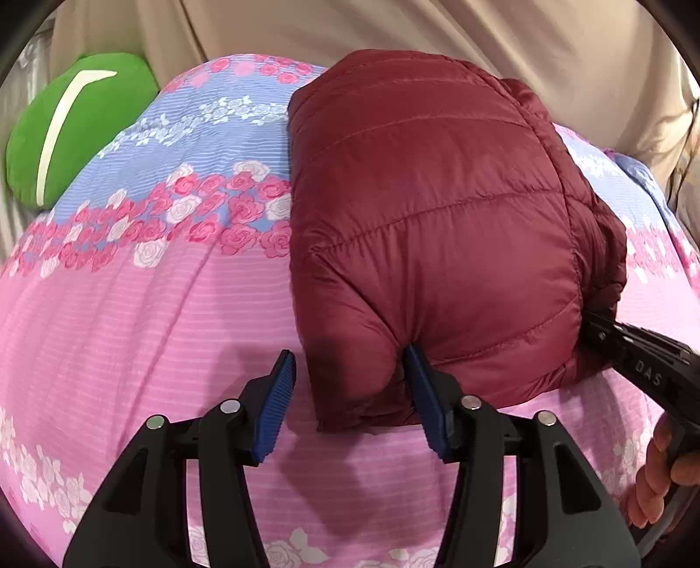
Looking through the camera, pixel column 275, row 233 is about 0.203 metres away.
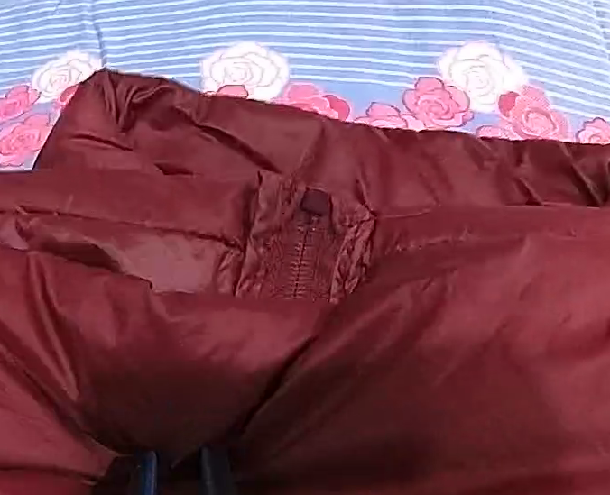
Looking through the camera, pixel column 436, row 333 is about 0.107 metres away.
